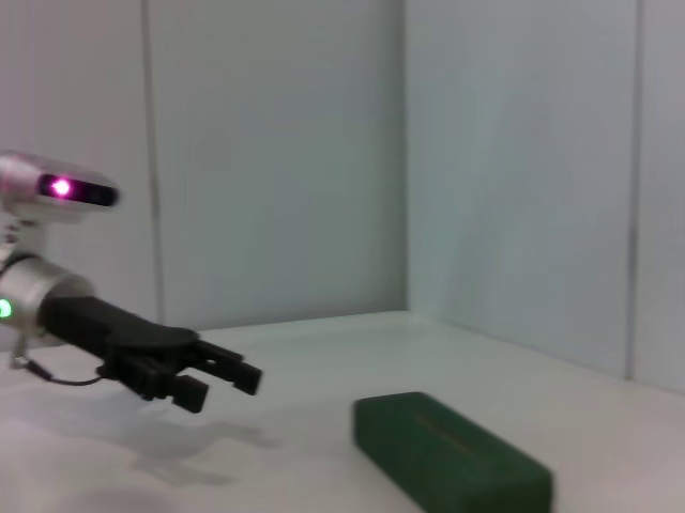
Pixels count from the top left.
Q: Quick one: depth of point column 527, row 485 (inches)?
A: 15.3 inches
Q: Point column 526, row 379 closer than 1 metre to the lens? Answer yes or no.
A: Yes
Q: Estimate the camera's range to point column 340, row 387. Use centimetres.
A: 69.3 centimetres
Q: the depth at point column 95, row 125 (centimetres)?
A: 81.9 centimetres
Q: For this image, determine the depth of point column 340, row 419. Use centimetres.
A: 60.1 centimetres
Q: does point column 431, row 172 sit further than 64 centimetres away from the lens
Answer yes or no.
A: Yes
